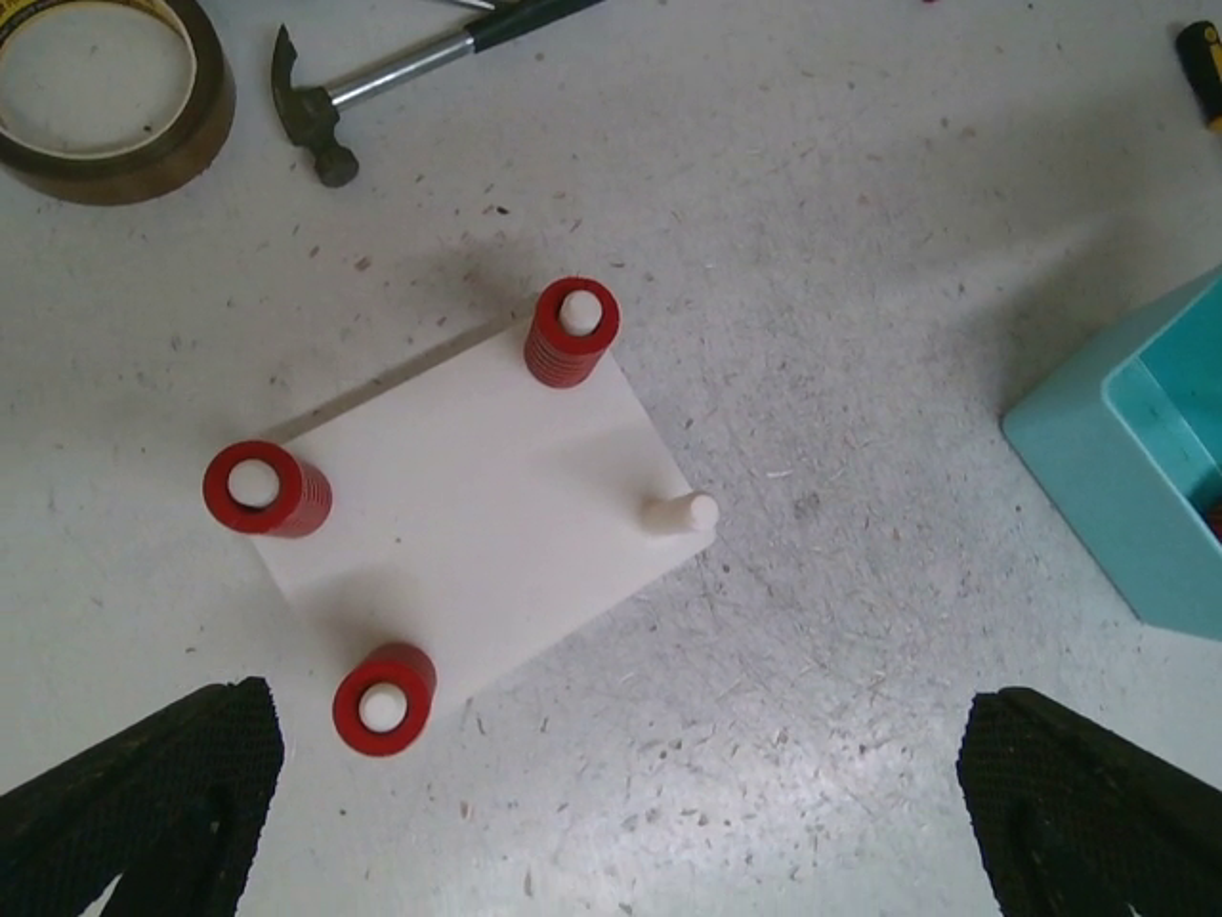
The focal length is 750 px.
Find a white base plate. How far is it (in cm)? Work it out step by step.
Location: (482, 533)
Endpoints: (305, 614), (644, 412)
Span in the image = √((644 - 305)² + (614 - 412)²) = 395 px
True span ≈ 15.4 cm
Distance = focal length × true span / span in the image = 750 × 15.4 / 395 = 29.2 cm
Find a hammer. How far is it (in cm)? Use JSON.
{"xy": [308, 109], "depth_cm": 30.2}
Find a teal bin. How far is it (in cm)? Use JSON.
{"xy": [1117, 434], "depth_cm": 30.8}
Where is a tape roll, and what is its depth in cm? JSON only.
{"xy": [155, 167], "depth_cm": 28.4}
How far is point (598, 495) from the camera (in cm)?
30.6
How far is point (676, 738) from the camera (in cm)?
31.2
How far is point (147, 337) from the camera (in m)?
0.29
